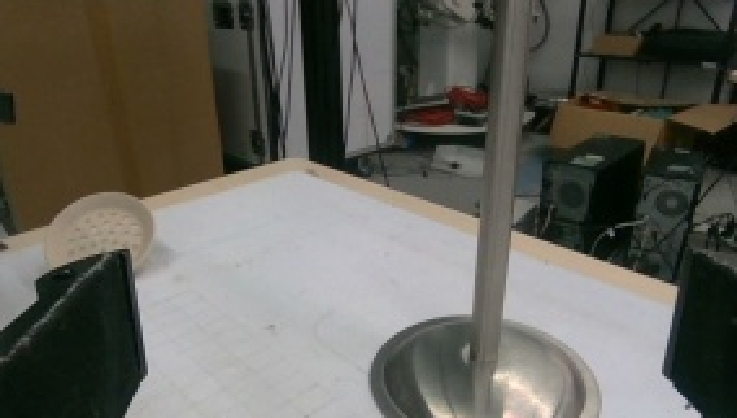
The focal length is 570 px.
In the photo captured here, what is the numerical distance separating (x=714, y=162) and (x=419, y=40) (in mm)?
1618

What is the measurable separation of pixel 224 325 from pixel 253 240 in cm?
16.1

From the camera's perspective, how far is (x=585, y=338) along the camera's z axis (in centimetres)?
41.3

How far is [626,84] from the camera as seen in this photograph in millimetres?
3238

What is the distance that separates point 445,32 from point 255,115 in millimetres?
1314

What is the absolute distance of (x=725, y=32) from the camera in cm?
281.9

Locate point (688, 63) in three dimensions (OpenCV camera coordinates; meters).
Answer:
(1.573, -0.710, 2.894)

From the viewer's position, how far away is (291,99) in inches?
67.49

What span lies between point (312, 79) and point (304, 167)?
79.8 cm

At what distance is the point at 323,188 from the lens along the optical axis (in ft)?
2.377

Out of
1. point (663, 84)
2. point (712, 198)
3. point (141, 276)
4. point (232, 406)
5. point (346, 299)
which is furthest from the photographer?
point (663, 84)

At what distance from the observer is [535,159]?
2.869 metres

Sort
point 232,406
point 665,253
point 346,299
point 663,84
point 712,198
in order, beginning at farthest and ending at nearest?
point 663,84 > point 712,198 > point 665,253 > point 346,299 > point 232,406

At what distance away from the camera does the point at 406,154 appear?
3.114 m

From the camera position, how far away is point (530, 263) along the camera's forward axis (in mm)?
526

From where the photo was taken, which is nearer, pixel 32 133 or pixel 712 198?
pixel 32 133

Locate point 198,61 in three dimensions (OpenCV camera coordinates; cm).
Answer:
(-62.3, -53.8, 207.2)

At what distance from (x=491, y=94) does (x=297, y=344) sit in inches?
8.86

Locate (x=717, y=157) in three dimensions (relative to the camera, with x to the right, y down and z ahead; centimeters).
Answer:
(144.9, -21.2, 242.6)

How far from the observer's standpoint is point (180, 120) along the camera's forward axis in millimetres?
2077

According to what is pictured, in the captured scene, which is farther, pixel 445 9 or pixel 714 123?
pixel 445 9

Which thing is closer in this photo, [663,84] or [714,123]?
[714,123]

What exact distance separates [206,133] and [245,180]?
149.3 centimetres
